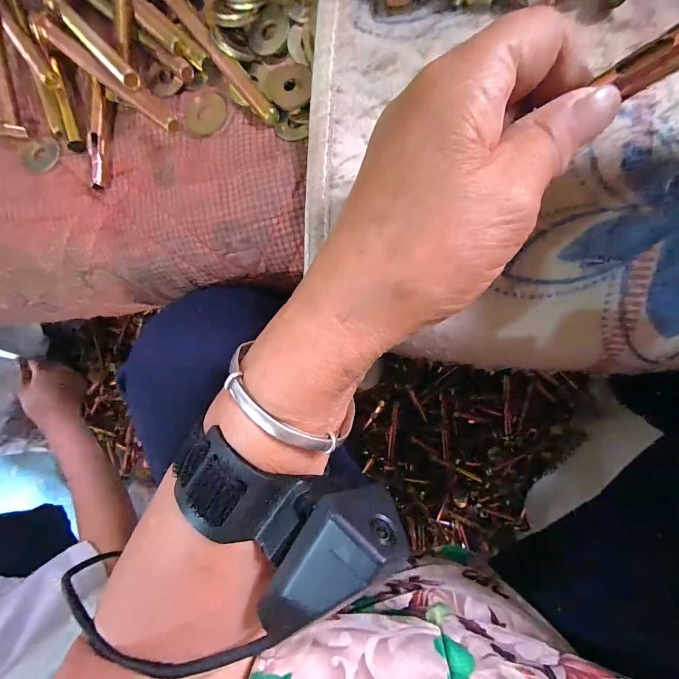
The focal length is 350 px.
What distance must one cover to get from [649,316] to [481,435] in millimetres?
453

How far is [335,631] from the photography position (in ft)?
0.612

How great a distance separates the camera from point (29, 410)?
474mm

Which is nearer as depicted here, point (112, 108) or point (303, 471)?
point (303, 471)

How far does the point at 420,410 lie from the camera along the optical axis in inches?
23.21

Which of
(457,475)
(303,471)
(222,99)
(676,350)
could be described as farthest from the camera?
(457,475)

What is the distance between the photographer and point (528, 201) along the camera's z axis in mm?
101

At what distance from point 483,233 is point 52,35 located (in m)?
0.262

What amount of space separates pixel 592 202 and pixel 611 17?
0.291 ft

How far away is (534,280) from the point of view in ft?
0.542

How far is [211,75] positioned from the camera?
19.8 cm

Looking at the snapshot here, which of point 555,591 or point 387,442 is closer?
point 555,591

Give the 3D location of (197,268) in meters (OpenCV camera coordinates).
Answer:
(-0.084, -0.042, 0.208)

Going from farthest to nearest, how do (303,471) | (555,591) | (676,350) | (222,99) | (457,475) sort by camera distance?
(457,475)
(555,591)
(222,99)
(676,350)
(303,471)

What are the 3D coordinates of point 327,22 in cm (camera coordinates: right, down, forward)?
(-0.6, -15.4, 17.0)

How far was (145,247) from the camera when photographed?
0.670 feet

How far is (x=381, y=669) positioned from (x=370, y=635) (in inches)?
0.74

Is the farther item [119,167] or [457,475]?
[457,475]

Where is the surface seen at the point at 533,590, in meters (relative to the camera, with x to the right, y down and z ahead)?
(0.175, 0.227, 0.317)

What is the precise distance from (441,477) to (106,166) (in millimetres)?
566

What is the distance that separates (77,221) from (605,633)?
18.95 inches

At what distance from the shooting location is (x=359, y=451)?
578 mm

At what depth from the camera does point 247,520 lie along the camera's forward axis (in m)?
0.140
